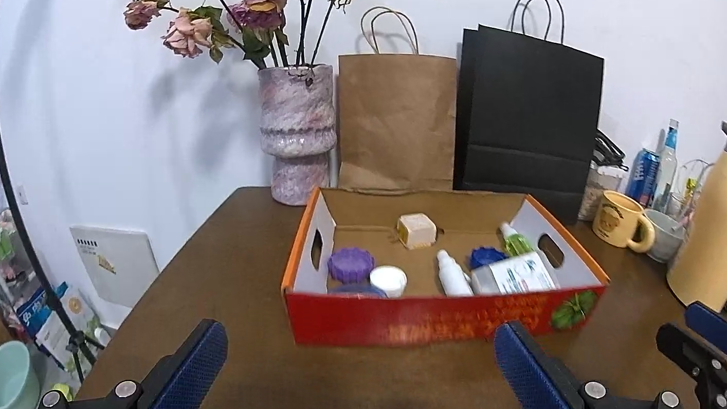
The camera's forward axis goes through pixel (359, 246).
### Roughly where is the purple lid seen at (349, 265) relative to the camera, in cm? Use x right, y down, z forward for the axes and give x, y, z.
-1.2, 4.3, 36.4

